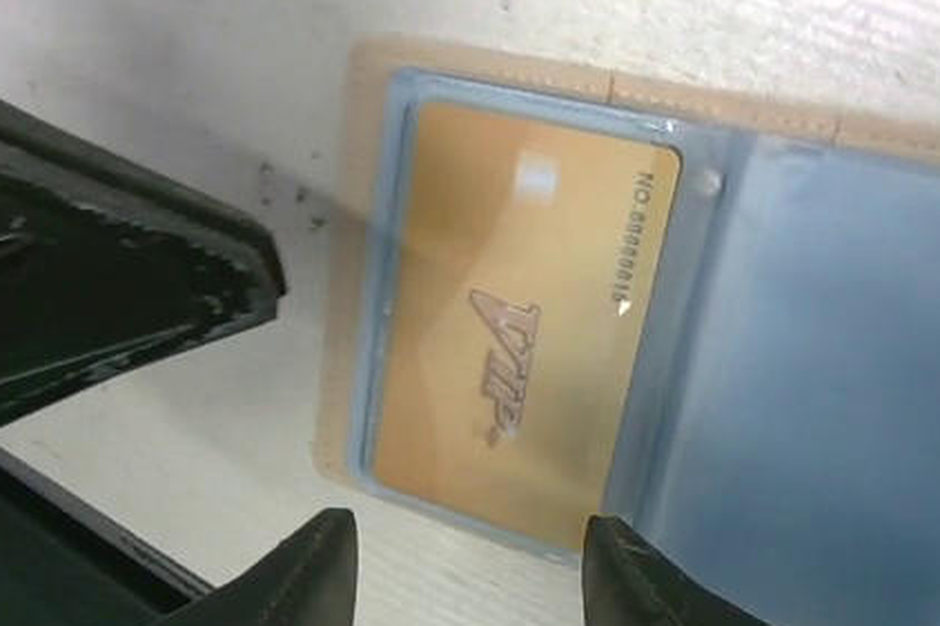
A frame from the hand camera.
How long is the gold credit card near (x=531, y=232) please in centimeters?
I'd guess 8.9 cm.
How far away from the viewer does the gold credit card near (x=531, y=232) sit in centimeters?
Roughly 17.7 cm from the viewpoint.
Compute the depth of the card holder near (x=785, y=346) in camera coordinates. Use centimeters.
The card holder near (x=785, y=346) sits about 15.9 cm away.
